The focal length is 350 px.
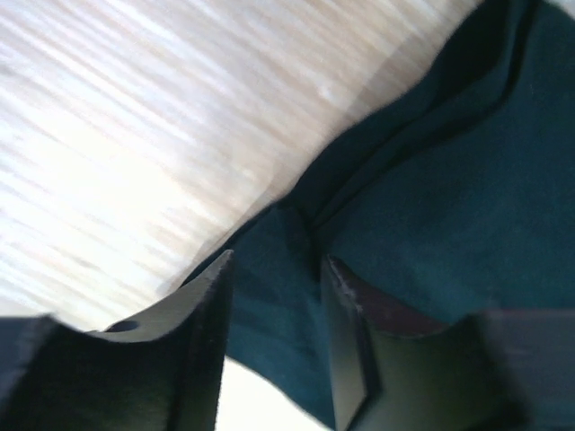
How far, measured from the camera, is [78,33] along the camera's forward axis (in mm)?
139

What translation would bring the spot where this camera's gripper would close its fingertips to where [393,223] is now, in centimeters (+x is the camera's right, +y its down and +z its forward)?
(5.0, -1.6, 0.9)

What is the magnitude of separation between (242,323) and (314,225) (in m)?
0.087

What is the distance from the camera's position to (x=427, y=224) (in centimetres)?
15.4

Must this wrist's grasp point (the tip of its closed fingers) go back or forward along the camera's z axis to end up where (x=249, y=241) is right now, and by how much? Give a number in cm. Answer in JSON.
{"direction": "forward", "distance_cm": 3.1}

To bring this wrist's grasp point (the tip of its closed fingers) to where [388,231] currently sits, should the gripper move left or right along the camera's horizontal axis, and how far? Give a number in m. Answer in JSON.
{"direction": "right", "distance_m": 0.049}

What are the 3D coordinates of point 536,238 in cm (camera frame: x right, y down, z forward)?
(10.6, 0.9, 14.8)

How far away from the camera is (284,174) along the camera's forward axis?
157 millimetres

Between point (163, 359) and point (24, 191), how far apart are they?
7.46 inches

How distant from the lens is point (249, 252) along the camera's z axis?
0.183 meters

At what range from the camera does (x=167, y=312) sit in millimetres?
85

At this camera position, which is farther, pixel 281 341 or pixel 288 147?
pixel 281 341

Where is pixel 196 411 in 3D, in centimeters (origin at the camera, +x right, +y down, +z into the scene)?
(-2.2, 4.5, 8.2)

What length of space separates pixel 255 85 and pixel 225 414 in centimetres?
27.6

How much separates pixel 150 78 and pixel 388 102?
9.6 centimetres

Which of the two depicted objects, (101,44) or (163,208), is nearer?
(101,44)

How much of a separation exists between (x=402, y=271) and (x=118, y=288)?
177mm

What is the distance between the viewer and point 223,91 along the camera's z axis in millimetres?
141

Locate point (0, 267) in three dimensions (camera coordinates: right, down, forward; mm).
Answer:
(-199, 34, 241)

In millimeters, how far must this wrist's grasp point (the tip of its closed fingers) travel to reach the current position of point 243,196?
39

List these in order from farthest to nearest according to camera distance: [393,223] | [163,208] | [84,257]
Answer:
[84,257] → [163,208] → [393,223]

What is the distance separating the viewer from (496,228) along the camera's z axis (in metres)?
0.147

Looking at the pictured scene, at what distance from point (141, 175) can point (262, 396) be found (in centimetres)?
19.4

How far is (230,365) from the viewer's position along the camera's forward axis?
25.4 centimetres

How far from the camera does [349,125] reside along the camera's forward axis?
0.457 feet

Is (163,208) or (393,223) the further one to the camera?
(163,208)

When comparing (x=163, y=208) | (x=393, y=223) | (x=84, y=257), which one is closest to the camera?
(x=393, y=223)
